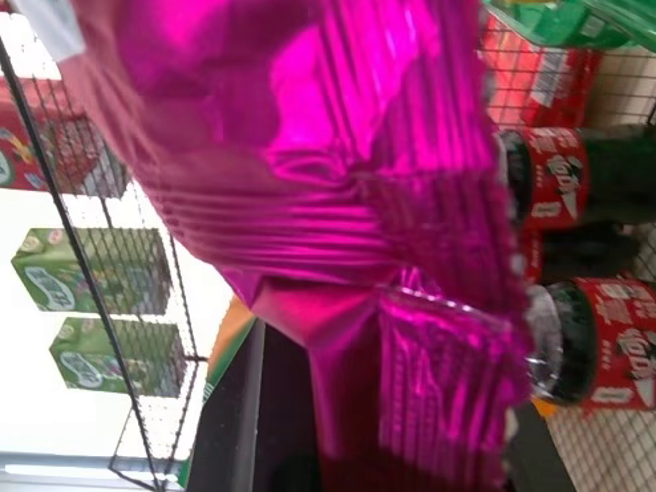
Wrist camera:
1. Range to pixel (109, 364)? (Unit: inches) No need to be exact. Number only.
17
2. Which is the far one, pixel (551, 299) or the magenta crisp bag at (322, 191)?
pixel (551, 299)
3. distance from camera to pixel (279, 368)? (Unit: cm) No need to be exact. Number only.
7
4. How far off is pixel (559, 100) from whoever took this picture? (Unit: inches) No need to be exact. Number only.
16
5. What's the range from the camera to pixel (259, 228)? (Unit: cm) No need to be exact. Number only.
6
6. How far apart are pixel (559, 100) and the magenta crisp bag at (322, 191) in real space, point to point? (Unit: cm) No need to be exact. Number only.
40
